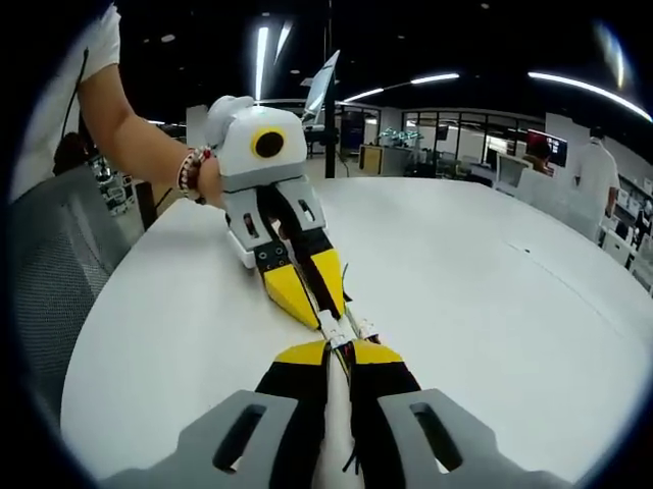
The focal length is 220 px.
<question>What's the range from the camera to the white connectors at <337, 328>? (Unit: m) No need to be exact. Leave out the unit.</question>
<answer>0.14</answer>
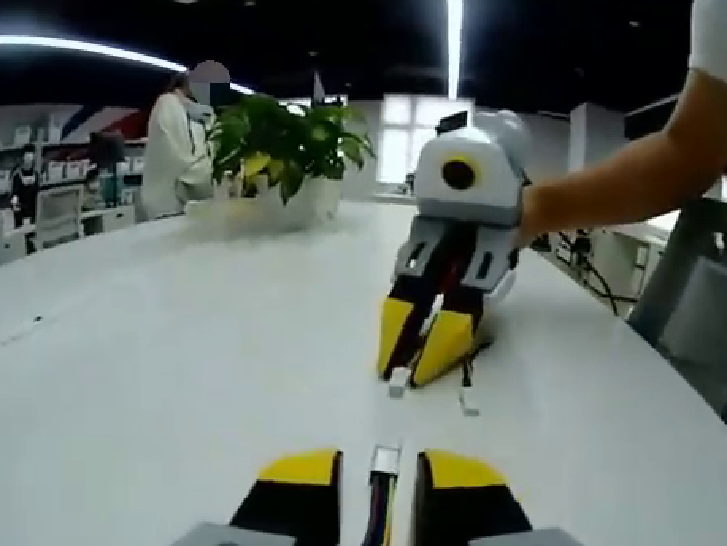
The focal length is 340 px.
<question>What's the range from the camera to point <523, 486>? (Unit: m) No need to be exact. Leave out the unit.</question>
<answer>0.11</answer>
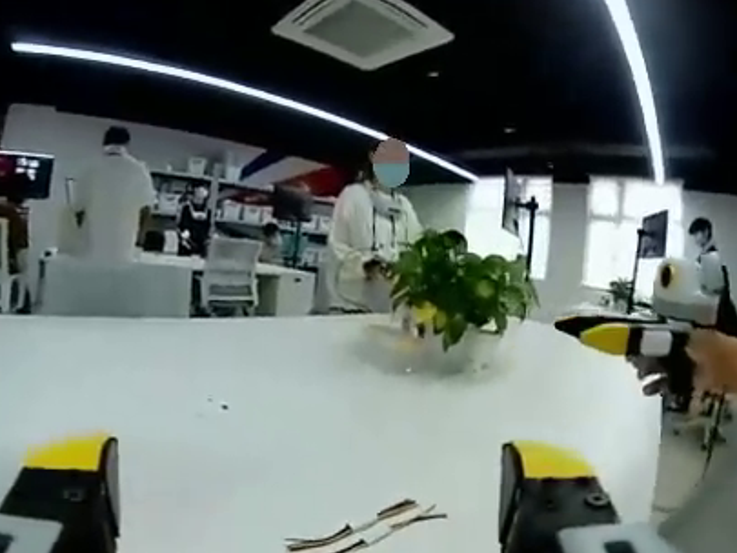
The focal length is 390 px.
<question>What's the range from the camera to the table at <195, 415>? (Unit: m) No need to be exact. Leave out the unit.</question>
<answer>0.50</answer>
